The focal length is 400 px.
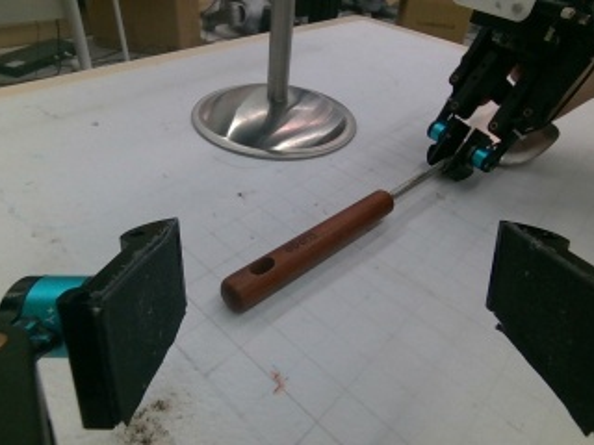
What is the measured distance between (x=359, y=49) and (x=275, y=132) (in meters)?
0.302

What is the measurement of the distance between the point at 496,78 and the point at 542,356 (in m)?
0.275

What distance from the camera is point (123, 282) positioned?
2.87 inches

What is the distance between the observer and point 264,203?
0.903 feet

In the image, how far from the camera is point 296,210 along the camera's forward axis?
273 millimetres

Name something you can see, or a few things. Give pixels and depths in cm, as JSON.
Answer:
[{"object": "brown wooden handle", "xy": [307, 249], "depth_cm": 22.4}]

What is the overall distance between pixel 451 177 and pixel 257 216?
0.532ft

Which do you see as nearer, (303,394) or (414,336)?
(303,394)

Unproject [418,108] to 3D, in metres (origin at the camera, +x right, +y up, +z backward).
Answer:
(0.128, 0.121, -0.425)

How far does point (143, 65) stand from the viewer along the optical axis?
446 millimetres

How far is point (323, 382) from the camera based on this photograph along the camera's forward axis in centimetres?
18.0

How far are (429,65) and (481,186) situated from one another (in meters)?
0.286

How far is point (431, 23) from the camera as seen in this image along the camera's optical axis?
2.190 metres

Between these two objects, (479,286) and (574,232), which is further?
(574,232)

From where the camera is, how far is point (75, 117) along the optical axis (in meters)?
0.342

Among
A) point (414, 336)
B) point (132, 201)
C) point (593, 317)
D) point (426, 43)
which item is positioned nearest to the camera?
point (593, 317)

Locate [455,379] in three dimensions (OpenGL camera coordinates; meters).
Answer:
(0.074, -0.073, -0.187)

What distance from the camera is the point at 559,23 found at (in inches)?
10.07
